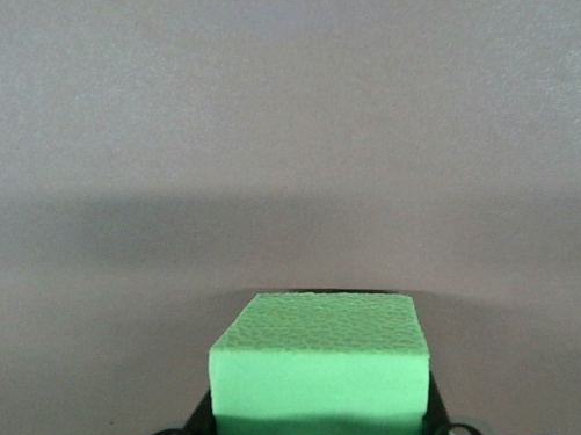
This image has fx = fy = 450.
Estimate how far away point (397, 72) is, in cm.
17.4
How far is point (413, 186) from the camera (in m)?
0.182
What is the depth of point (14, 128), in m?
0.187
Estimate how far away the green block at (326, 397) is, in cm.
12.6
